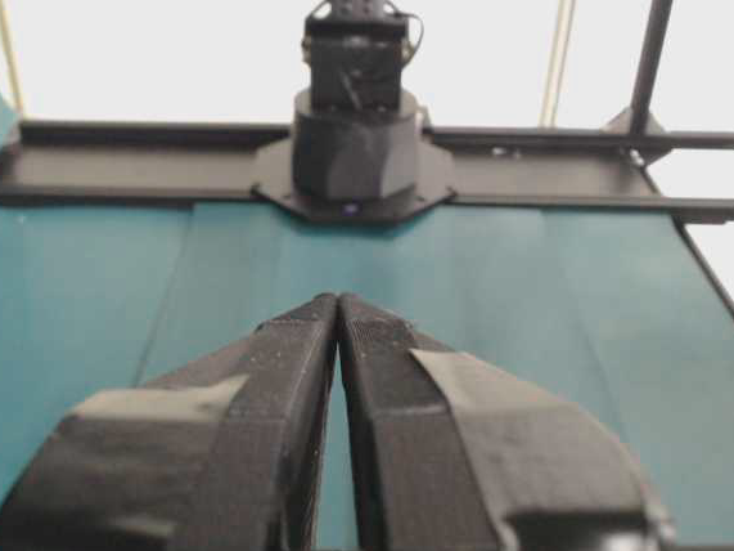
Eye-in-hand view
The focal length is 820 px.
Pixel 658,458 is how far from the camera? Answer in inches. 19.2 inches
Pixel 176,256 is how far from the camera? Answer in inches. 26.5 inches
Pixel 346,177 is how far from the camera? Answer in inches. 27.6 inches
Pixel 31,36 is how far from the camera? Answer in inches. 40.0 inches
